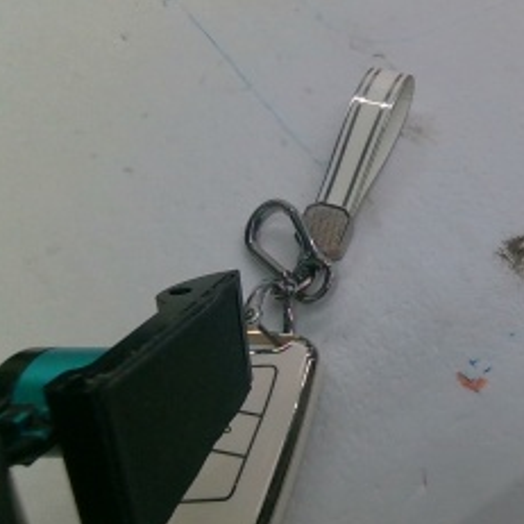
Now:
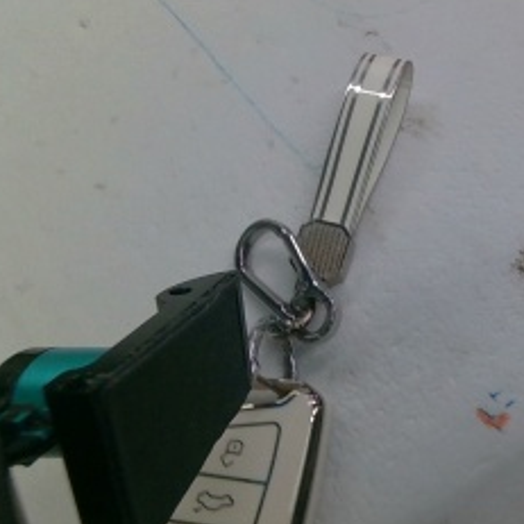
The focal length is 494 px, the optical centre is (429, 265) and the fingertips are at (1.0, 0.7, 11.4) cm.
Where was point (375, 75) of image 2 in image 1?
[378, 88]
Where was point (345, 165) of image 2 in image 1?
[348, 161]
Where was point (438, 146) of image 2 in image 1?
[434, 150]
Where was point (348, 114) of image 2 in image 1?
[352, 120]
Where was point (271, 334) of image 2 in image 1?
[273, 295]
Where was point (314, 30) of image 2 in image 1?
[327, 51]
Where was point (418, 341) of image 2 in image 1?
[406, 312]
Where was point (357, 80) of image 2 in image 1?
[361, 92]
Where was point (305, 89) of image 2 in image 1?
[316, 99]
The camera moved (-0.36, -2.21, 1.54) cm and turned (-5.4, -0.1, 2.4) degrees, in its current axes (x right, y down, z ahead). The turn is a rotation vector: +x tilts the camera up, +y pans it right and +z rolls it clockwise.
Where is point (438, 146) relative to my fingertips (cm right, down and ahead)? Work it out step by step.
Same point in image 1: (434, 150)
Lens distortion: small
Without the rotation = (434, 150) rotated by (5.4, 0.1, -2.4) degrees = (429, 100)
Disparity in y = 100 − 146 = -46 px
Pixels from centre = 100 − 265 = -165 px
Depth = (focal length × move down − pixels from centre × move ahead) / disparity = (494 × (-2.21) − (-165) × 1.54) / (-46) = (-1091.74 − (-254.1)) / (-46) = -837.64 / (-46) = 18.2 cm
Right of the camera = (x − centre x) × depth / focal length = (438 − 429) × 18.2 / 494 = 0.3 cm
Down from the camera = (y − centre y) × depth / focal length = (146 − 265) × 18.2 / 494 = -4.4 cm
Offset = (right, down, depth) − fingertips = (0.3, -4.4, 18.2) − (1.0, 0.7, 11.4) = (-0.7, -5.1, 6.8) cm
Between the fingers? no
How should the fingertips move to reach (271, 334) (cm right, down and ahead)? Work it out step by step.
Same point in image 1: (273, 295)
Lens distortion: small
Without the rotation = (273, 295) rotated by (5.4, 0.1, -2.4) degrees = (275, 255)
Disparity in y = 255 − 334 = -79 px
Pixels from centre = 255 − 265 = -10 px
Depth = (focal length × move down − pixels from centre × move ahead) / disparity = (494 × (-2.21) − (-10) × 1.54) / (-79) = (-1091.74 − (-15.4)) / (-79) = -1076.34 / (-79) = 13.6 cm
Right of the camera = (x − centre x) × depth / focal length = (271 − 429) × 13.6 / 494 = -4.3 cm
Down from the camera = (y − centre y) × depth / focal length = (334 − 265) × 13.6 / 494 = 1.9 cm
Offset = (right, down, depth) − fingertips = (-4.3, 1.9, 13.6) − (1.0, 0.7, 11.4) = (-5.3, 1.2, 2.2) cm
Between the fingers? no
